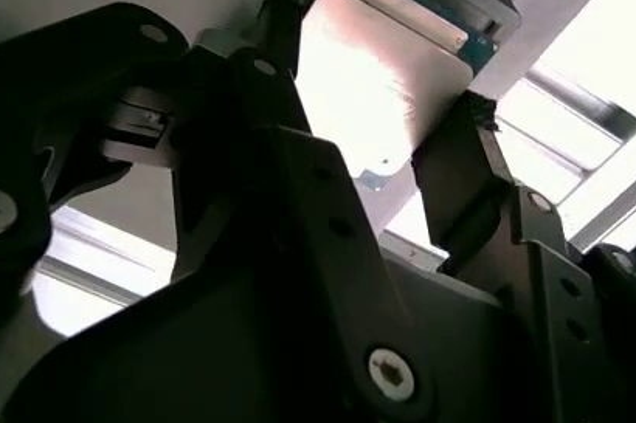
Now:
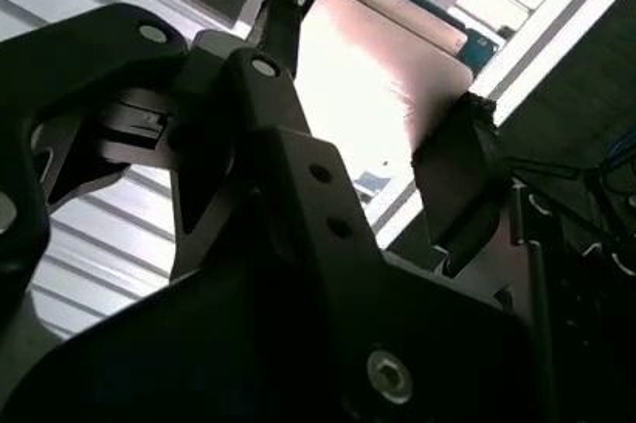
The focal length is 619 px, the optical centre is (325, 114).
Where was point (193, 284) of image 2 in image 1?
on the gripper
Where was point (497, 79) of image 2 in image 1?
hidden
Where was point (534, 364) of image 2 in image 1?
on the gripper
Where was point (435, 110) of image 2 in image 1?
moved
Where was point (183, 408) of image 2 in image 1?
on the gripper
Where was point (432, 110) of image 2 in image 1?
moved
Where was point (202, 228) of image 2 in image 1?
on the gripper
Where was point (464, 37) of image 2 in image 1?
moved
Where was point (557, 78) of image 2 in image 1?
hidden
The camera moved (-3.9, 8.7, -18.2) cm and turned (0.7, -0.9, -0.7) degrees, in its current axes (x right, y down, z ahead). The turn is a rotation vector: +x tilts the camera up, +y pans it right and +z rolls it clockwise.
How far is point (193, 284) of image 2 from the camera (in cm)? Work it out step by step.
In image 1: it moves with the camera, so can't triangulate
Depth by eye ≈ 7.2 cm
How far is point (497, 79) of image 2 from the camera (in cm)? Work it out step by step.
In image 1: hidden, so can't triangulate
Depth by eye ≈ 40.7 cm
